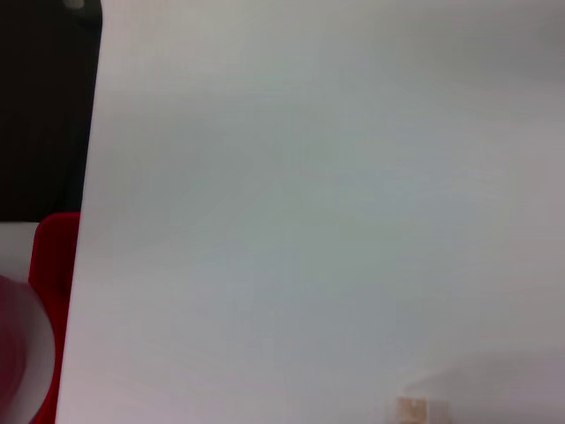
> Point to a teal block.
No teal block visible.
> depth from camera for the block
Give it in mm.
189
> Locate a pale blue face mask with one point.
Pale blue face mask not found.
> Find the distance between the point at (84,405) and the camera. Give it in mm.
200
